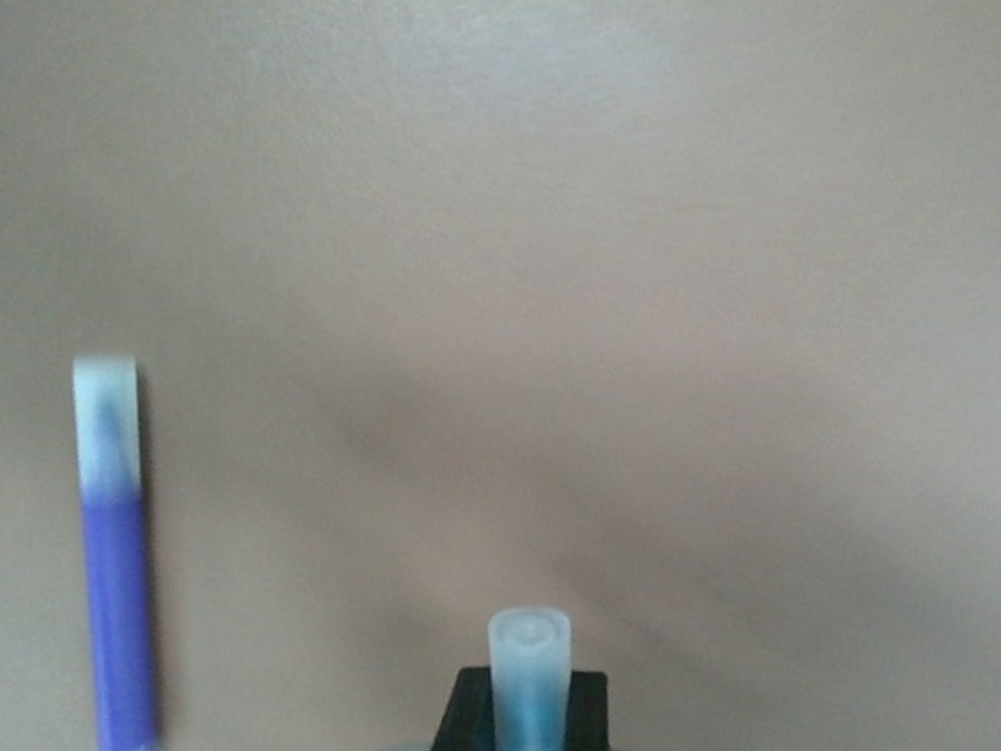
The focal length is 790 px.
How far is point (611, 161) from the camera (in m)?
0.198
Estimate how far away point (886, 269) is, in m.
0.201
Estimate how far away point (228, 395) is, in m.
0.218
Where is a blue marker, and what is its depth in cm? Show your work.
Pixel: (106, 412)
Endpoints: (86, 579), (145, 576)
Size in the image = sqrt((145 - 86)^2 + (579 - 576)^2) = 59 px
Actual size ≈ 1.6 cm
Depth = focal length * actual size / size in the image = 790 * 1.6 / 59 = 21.4 cm
